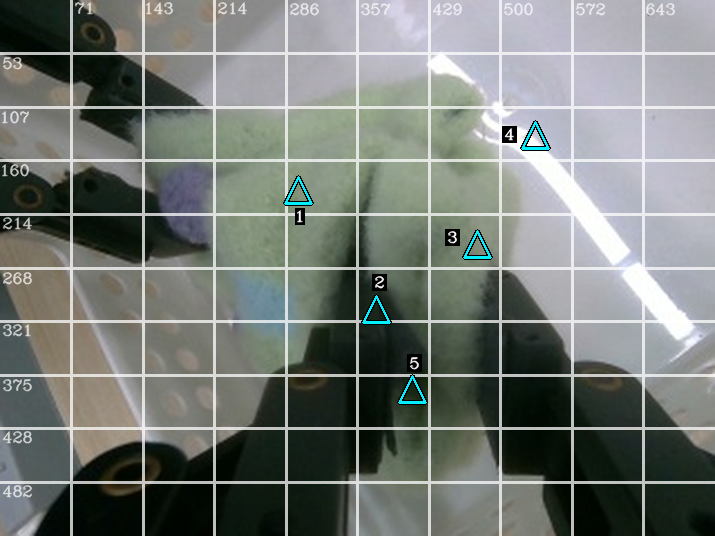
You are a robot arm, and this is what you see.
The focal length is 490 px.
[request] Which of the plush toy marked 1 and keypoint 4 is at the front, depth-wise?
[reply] The plush toy marked 1 is closer to the camera.
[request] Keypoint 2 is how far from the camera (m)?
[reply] Close to 0.082 meters.
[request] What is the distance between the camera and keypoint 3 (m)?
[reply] Looks like 0.086 meters.
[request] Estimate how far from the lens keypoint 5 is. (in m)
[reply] Roughly 0.091 meters from the viewpoint.
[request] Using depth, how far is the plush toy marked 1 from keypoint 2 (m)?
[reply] approx 0.027 meters
